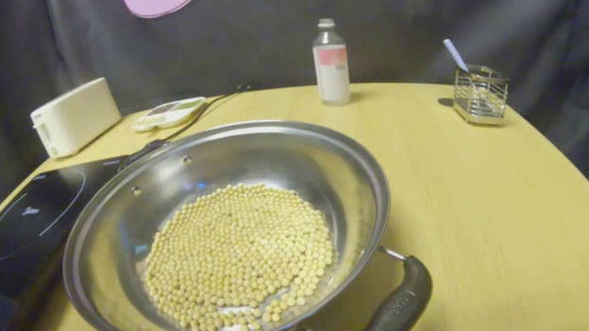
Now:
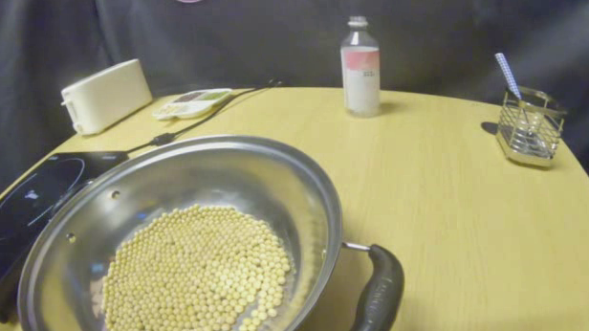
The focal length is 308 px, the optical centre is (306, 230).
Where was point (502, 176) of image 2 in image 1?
[469, 138]
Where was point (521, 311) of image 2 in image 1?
[522, 222]
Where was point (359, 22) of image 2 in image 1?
[327, 23]
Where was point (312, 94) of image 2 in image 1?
[285, 92]
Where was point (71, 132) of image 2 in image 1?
[44, 157]
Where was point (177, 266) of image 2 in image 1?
[231, 237]
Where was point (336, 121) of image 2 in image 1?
[314, 112]
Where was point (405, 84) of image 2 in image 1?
[367, 76]
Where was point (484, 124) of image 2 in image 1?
[440, 100]
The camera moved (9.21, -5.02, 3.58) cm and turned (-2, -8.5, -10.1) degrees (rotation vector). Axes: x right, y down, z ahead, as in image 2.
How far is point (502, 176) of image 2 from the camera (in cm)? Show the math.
In image 1: (469, 138)
Lens distortion: too large to triangulate
Depth ≈ 32.9 cm
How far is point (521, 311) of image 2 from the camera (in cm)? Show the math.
In image 1: (522, 222)
Lens distortion: too large to triangulate
Depth ≈ 20.1 cm
